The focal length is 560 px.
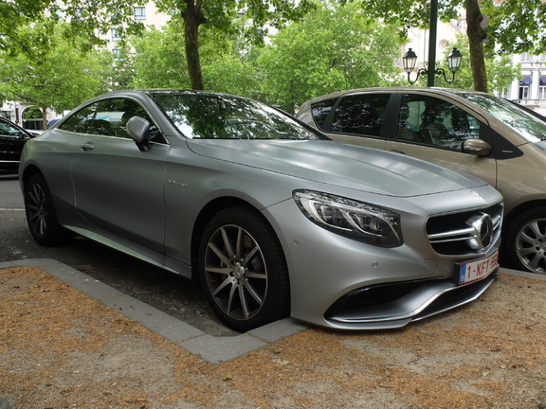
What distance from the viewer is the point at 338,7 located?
38.7 meters

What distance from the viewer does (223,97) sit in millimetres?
5034

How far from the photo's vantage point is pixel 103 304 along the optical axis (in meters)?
3.78

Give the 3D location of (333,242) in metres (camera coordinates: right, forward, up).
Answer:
(0.33, 3.05, -0.21)

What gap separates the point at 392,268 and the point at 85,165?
120 inches

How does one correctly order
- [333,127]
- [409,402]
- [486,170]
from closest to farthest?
[409,402]
[486,170]
[333,127]

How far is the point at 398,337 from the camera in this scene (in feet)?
10.3

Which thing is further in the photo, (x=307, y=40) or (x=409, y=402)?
(x=307, y=40)

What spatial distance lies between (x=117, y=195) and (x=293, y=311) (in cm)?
202

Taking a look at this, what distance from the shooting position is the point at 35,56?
1786 centimetres

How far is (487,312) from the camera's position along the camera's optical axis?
3.57 meters

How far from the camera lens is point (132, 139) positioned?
4467 mm

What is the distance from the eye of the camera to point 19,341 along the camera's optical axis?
3.13 m

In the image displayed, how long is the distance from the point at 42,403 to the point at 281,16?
17.6m

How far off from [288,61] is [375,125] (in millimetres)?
32609

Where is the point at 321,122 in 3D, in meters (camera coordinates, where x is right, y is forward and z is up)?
(0.60, 6.86, 1.01)

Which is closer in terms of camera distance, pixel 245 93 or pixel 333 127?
pixel 333 127

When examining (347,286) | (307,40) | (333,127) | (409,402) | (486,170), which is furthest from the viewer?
(307,40)

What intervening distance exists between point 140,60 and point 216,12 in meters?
24.5

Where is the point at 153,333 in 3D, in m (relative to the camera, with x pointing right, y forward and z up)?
(-0.70, 3.24, -0.75)

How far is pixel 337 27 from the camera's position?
38525 millimetres

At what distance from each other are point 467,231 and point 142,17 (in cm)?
7168

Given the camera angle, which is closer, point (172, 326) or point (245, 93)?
point (172, 326)
